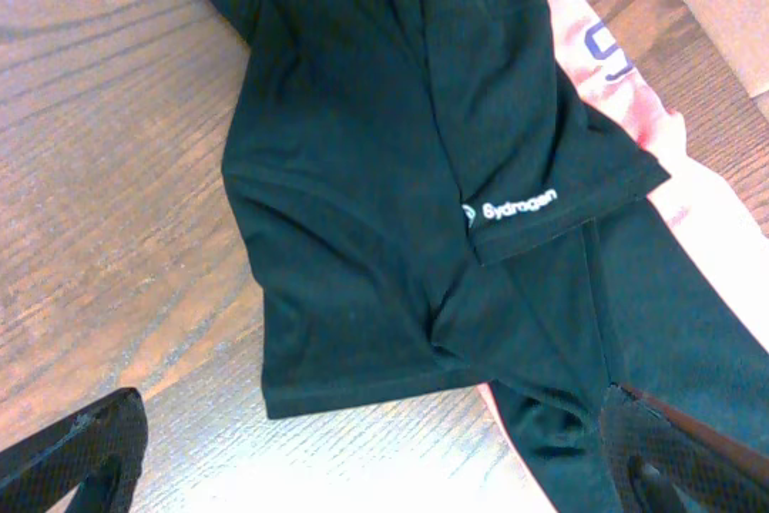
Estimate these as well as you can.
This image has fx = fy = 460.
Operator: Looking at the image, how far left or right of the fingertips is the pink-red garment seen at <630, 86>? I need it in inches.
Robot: Right by 7.5 inches.
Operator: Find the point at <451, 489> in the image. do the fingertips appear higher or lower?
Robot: Higher.
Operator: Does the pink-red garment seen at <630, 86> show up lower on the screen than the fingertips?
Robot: No.
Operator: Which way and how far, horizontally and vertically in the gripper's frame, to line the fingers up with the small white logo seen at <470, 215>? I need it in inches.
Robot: Right by 2.6 inches / down by 1.2 inches.
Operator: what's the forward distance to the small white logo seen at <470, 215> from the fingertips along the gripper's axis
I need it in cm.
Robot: About 21.5 centimetres.
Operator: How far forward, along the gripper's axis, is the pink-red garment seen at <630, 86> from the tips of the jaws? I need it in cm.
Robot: About 28.8 centimetres.
